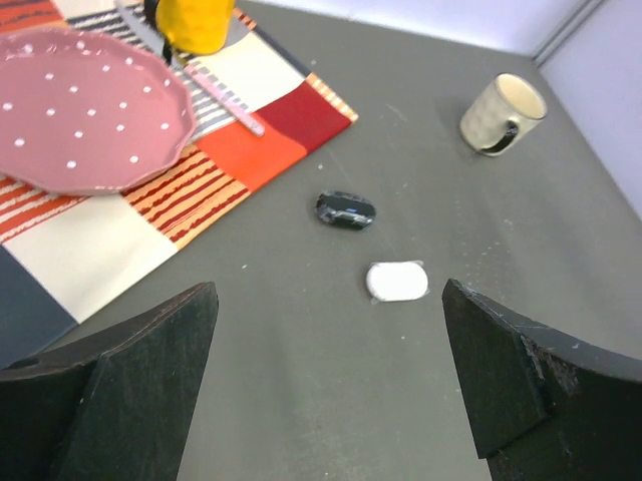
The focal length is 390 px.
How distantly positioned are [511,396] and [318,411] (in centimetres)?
25.8

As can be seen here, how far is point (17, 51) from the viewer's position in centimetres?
36.5

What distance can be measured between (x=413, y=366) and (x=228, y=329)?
0.589 feet

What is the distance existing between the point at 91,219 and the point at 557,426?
0.355m

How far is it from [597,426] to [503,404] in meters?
0.037

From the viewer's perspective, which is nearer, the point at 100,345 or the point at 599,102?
the point at 100,345

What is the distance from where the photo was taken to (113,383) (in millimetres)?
81

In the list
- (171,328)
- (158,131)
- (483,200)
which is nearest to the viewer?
(171,328)

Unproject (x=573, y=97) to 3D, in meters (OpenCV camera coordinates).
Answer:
(0.524, -0.305, 0.822)

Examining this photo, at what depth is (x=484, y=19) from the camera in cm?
74.7

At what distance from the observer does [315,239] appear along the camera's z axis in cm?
40.4

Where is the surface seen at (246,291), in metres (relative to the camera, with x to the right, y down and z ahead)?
(-0.072, 0.045, 0.351)

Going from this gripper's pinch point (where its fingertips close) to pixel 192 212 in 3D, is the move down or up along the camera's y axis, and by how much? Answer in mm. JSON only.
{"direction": "up", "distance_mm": 45}

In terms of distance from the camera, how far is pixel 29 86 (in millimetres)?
356

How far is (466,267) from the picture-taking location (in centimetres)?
46.5

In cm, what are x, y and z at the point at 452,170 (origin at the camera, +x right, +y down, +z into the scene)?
(17.6, -9.8, 54.4)

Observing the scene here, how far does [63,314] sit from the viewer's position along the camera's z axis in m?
0.288

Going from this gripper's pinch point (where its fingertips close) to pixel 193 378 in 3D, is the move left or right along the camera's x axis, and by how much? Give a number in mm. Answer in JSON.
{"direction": "left", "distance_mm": 44}

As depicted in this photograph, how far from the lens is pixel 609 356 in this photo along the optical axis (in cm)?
8.3

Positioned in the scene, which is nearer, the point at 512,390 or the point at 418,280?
the point at 512,390

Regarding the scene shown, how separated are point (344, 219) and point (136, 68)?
10.68 inches

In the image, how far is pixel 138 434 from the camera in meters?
0.092

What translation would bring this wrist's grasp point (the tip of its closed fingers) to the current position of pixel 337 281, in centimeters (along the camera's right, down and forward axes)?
(1.0, 2.1, 24.2)

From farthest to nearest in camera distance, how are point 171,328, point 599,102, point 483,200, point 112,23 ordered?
point 599,102
point 483,200
point 112,23
point 171,328

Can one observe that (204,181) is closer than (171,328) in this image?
No

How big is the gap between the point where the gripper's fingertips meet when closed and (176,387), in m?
0.062

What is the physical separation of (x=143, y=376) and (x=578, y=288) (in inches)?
22.75
